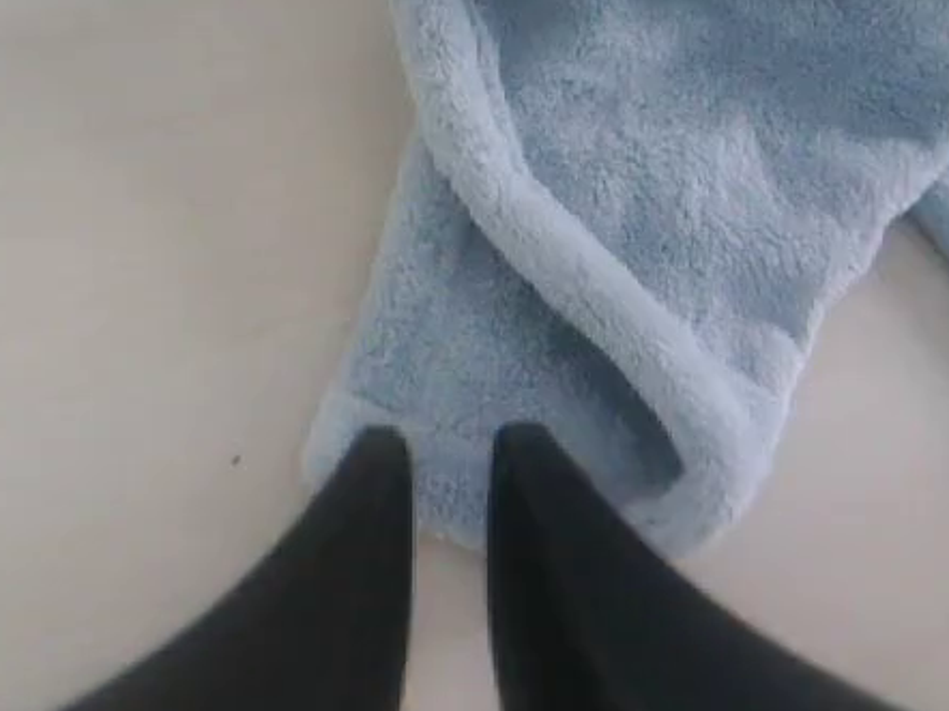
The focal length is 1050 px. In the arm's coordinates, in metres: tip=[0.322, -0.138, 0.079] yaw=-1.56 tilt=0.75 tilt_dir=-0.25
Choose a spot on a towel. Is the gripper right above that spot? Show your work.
Towel: pixel (707, 33)
Where the gripper would land: (341, 601)
Error right in the image ≈ 0.090 m
Error up in the image ≈ 0.141 m
Image right, in the arm's axes = (cos(yaw), sin(yaw)) = (cos(-1.56), sin(-1.56)) = (0.011, -1.000)
Image up, in the arm's axes = (-sin(yaw), cos(yaw)) = (1.000, 0.011)
Move = error right × image right + error up × image up = 0.090 × (0.011, -1.000) + 0.141 × (1.000, 0.011) = (0.142, -0.088) m
Target = tip + move = (0.322, -0.138) + (0.142, -0.088) = (0.464, -0.226) m
Distance to move = √(0.142² + (-0.088)²) = 0.167 m
Lined up (within 0.02 m)? 0.167 ≥ 0.02, so no
